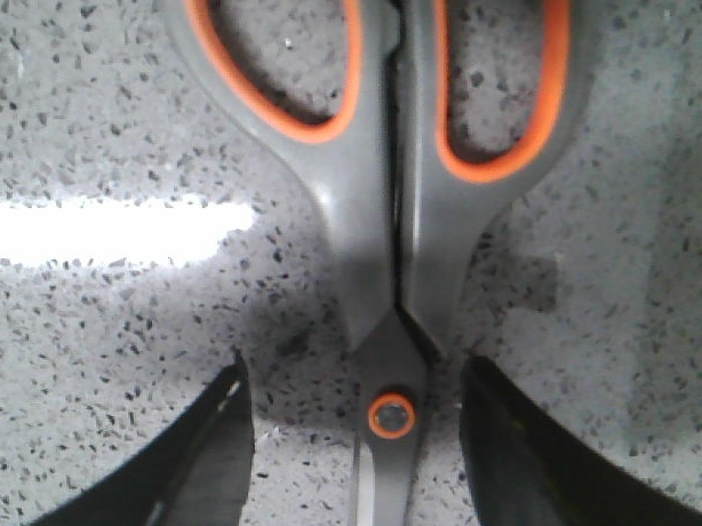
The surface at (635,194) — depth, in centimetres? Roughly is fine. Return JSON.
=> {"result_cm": 12}
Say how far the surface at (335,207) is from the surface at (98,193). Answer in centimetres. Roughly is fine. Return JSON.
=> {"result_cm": 5}
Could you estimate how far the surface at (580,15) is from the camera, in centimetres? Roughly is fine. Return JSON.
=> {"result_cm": 11}
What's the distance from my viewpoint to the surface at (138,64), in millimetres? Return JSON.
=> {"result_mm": 112}
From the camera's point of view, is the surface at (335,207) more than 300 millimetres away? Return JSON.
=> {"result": false}
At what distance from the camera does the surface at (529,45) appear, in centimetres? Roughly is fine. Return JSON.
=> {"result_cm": 11}
